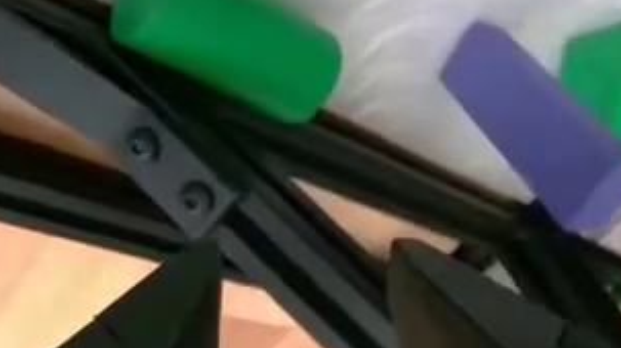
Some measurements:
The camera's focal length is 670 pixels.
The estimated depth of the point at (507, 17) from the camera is twenty-four centimetres.
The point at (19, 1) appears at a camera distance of sixteen centimetres.
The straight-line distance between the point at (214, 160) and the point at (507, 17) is thirteen centimetres.
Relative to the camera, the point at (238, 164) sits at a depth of seventeen centimetres.
